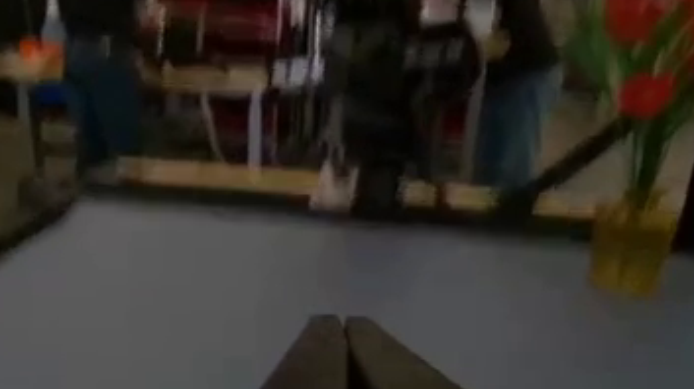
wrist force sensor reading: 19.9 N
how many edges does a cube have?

12 edges

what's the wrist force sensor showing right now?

The wrist force sensor is reading 19.9 N.

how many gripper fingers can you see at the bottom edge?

two

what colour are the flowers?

red

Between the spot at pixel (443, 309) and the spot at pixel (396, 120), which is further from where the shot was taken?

spot at pixel (396, 120)

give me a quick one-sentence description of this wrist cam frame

A dim, blurry view over a pale tabletop with the gripper tips at the bottom, flowers in a vase on the right, and people standing near benches in the background.

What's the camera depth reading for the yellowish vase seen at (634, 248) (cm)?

63.2

